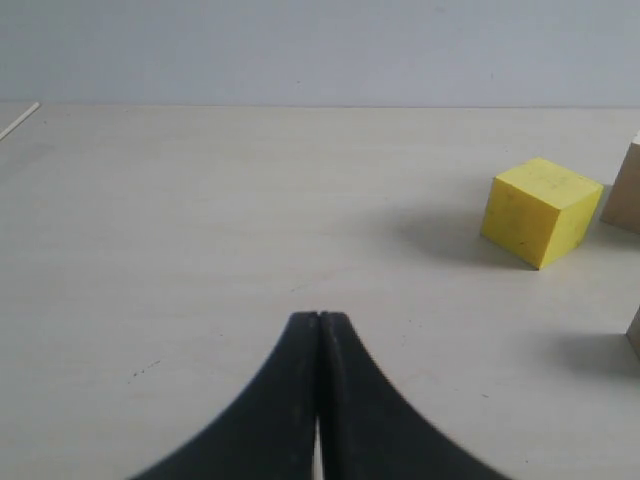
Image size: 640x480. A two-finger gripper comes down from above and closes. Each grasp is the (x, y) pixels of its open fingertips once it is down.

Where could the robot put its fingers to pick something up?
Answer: [[481, 204], [598, 225]]

